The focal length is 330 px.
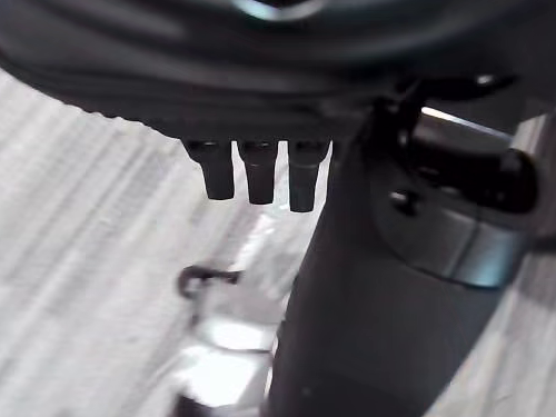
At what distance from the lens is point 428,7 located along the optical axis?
1.70 inches

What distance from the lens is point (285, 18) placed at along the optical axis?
4.7cm

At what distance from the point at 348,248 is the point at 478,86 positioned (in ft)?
0.127

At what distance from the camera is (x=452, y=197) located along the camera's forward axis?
0.181 ft

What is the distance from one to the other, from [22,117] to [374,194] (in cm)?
75.2

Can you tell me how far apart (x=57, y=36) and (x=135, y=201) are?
1.982 ft

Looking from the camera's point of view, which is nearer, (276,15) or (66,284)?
(276,15)

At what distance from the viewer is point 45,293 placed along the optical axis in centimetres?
58.4

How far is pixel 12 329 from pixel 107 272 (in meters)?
0.162

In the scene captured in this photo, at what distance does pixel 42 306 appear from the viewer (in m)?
0.581

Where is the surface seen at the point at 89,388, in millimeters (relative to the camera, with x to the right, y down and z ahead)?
(-302, 291, 570)

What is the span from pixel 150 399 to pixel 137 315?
0.450ft

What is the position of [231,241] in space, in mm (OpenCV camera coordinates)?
(-83, 61, 622)

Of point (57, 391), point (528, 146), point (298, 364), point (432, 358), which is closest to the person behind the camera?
point (432, 358)

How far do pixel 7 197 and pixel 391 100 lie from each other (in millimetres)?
724

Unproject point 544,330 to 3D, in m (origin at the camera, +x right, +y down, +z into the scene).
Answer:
(0.537, 0.247, 0.646)

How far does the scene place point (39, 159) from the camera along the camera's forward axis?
2.023 ft

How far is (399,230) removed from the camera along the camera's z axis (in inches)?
2.40

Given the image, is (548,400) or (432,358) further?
(548,400)

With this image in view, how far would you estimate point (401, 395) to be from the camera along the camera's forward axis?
111mm

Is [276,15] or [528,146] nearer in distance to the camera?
[276,15]

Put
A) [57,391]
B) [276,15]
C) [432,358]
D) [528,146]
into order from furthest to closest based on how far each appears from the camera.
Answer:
[528,146]
[57,391]
[432,358]
[276,15]

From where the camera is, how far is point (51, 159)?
619mm
